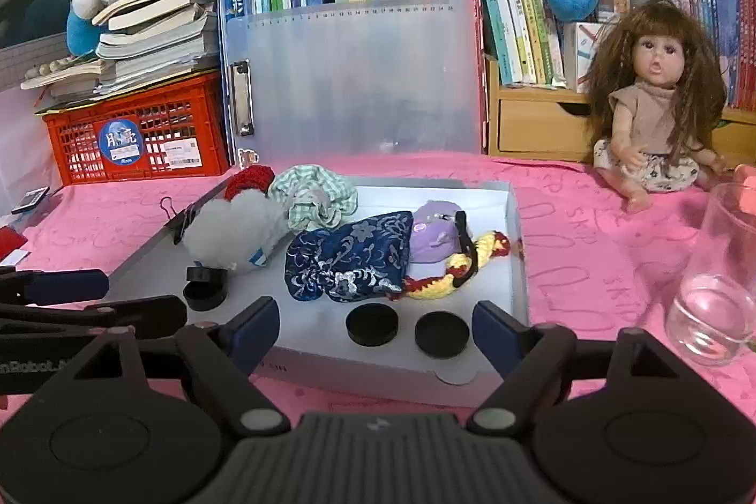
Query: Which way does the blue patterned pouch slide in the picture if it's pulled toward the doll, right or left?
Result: right
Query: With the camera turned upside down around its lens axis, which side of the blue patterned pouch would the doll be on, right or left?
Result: left
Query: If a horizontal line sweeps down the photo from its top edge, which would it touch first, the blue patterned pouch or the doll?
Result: the doll
